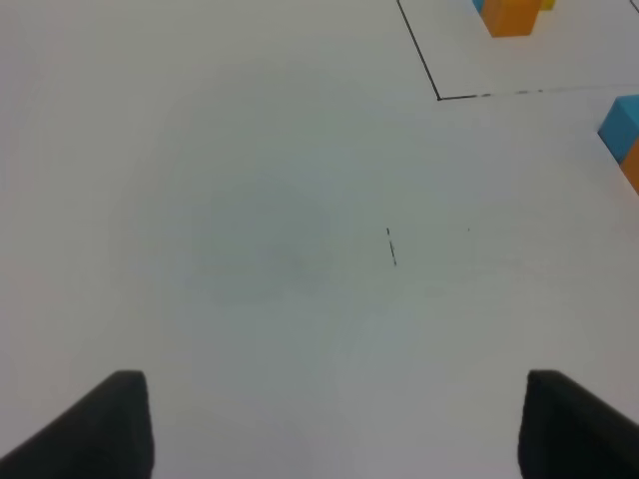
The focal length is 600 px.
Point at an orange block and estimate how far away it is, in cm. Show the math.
Pixel: (506, 17)
Endpoints: (483, 18), (535, 18)
Apparent size = 535 − 483 = 52 px
True size ≈ 4.9 cm
Distance from the camera = focal length × true size / apparent size = 600 × 4.9 / 52 = 56.5 cm
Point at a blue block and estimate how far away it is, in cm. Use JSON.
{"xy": [620, 129], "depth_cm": 48.6}
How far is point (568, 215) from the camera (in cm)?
46.3
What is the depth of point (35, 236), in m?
0.431
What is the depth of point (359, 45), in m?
0.576
